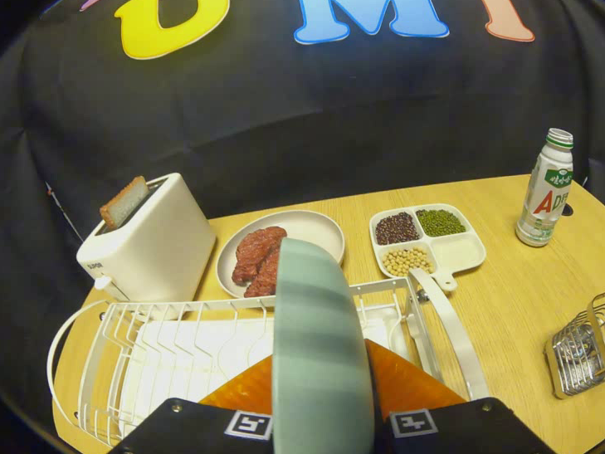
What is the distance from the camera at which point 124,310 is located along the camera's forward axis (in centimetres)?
28.3

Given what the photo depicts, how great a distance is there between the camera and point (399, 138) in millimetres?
567

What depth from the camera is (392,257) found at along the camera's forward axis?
0.336 meters

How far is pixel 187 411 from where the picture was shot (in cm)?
6.3

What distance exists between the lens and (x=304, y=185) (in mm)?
640

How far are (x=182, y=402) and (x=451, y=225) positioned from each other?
38.8 centimetres

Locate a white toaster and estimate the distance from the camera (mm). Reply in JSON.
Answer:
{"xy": [150, 247], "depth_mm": 306}

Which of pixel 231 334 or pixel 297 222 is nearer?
pixel 231 334

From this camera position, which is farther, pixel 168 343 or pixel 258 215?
pixel 258 215

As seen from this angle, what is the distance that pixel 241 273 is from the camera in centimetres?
36.9

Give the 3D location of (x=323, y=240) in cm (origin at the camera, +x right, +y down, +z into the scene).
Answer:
(3.1, 2.3, 41.4)

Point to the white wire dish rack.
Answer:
[147, 343]

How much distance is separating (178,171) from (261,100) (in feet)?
0.892

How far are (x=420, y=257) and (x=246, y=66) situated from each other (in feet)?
1.733

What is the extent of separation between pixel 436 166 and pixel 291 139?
0.360 meters

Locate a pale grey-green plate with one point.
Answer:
(317,368)

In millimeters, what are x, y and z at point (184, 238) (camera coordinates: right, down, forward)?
(-180, 18, 388)

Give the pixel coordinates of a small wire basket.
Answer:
(595, 343)

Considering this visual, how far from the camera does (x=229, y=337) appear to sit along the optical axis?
0.292 meters

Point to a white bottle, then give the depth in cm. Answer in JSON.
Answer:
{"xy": [546, 189], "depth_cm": 23.0}

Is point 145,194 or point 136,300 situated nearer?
point 136,300

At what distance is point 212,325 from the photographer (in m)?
0.313
